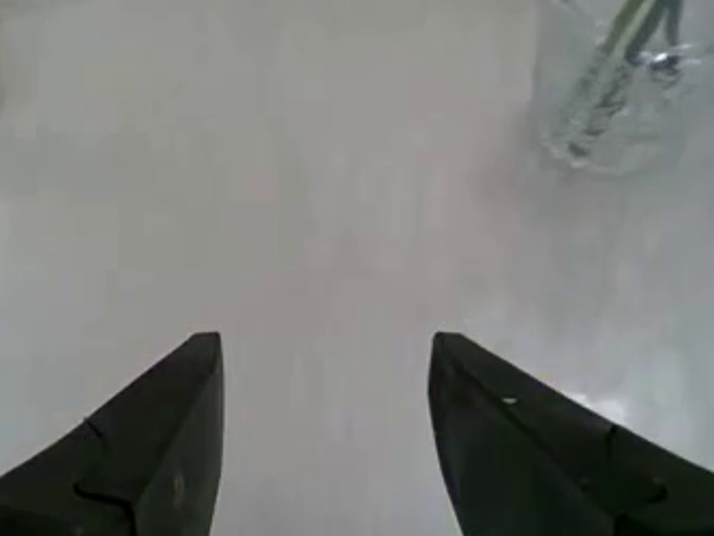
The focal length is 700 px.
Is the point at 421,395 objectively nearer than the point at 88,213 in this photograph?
Yes

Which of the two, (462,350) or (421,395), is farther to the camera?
(421,395)

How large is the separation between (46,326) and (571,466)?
0.23m

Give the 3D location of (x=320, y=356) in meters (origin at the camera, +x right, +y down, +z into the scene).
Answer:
(-0.014, 0.032, 0.250)

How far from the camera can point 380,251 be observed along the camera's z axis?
0.874ft

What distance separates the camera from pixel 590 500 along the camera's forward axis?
0.07m

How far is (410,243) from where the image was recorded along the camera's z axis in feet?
0.88

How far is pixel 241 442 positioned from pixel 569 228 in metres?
0.14

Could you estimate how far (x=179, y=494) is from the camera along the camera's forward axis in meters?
0.07

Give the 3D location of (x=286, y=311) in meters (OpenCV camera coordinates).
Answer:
(-0.027, 0.016, 0.257)

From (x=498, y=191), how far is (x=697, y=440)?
0.350 ft

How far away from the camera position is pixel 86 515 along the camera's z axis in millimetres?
52

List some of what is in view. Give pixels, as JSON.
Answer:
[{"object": "clear vase", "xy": [663, 18]}]

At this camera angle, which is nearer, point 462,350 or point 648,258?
point 462,350

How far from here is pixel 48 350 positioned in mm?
253

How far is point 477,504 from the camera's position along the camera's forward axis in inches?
3.63

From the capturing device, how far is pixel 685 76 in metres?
0.21

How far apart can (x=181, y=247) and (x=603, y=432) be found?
0.708 ft
